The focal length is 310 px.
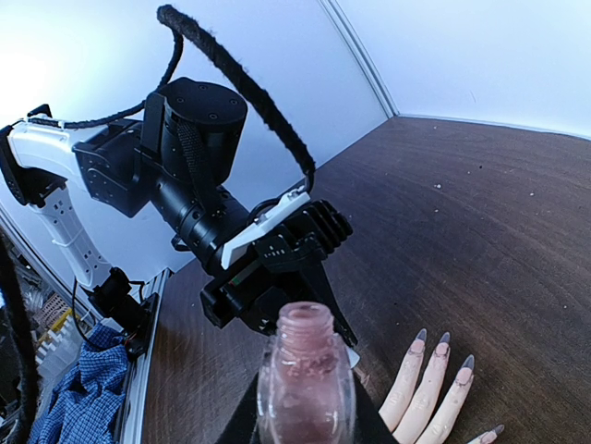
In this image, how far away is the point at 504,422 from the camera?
0.149m

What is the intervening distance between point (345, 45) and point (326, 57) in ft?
0.217

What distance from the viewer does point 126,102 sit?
603mm

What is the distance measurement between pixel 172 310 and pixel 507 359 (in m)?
0.561

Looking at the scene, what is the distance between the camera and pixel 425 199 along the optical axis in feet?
1.326

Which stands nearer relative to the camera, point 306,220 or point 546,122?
point 306,220

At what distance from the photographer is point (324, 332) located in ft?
0.227

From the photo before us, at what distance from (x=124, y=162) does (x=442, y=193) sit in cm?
37.4

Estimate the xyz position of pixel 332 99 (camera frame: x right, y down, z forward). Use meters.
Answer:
(0.083, -0.304, 0.751)

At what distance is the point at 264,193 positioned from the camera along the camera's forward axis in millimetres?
756

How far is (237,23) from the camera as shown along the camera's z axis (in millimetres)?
634

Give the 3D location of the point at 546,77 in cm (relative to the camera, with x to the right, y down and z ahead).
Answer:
(35.0, -20.3, 31.7)

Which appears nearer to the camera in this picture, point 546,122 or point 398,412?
point 398,412

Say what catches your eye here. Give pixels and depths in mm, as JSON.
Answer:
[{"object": "uncapped nail-polish bottle", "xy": [304, 371], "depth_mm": 67}]

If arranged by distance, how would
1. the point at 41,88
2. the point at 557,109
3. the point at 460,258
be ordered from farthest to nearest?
the point at 41,88
the point at 557,109
the point at 460,258

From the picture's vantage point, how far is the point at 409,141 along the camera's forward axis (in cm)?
57.6

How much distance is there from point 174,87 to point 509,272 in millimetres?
316

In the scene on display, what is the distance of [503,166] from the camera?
35.4cm
